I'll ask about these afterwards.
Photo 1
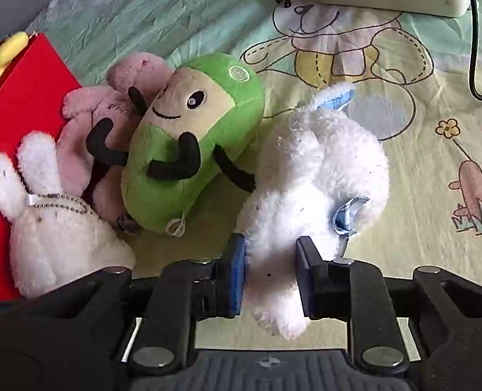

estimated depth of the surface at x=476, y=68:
26.2 cm
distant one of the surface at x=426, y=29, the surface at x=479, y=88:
the surface at x=426, y=29
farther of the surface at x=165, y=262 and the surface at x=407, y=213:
the surface at x=165, y=262
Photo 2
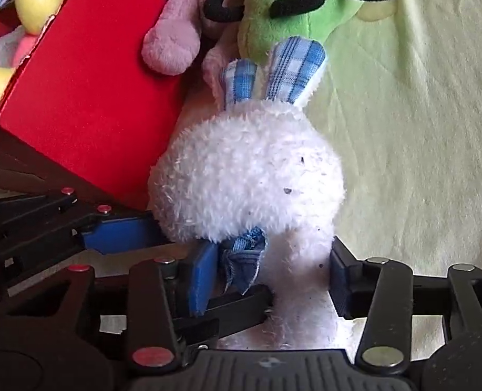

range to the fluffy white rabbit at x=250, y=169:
12.3 cm
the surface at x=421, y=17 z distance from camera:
21.6 cm
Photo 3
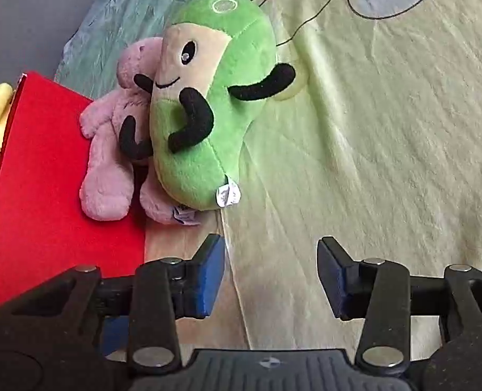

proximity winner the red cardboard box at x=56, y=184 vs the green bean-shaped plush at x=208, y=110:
the green bean-shaped plush
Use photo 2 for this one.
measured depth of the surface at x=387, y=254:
17.7 cm
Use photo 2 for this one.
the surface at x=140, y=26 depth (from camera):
25.6 cm
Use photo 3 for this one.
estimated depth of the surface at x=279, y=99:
24.4 cm
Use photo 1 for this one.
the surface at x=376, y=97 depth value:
28.1 cm
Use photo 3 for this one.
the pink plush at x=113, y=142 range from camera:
27.4 cm
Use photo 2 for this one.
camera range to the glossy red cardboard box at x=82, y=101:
22.4 cm
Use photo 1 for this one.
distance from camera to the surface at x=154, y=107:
25.8 cm
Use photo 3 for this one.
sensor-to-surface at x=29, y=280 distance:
22.8 cm
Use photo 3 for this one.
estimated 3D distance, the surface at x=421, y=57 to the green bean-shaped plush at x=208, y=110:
11.4 cm
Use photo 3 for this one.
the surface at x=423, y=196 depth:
16.5 cm
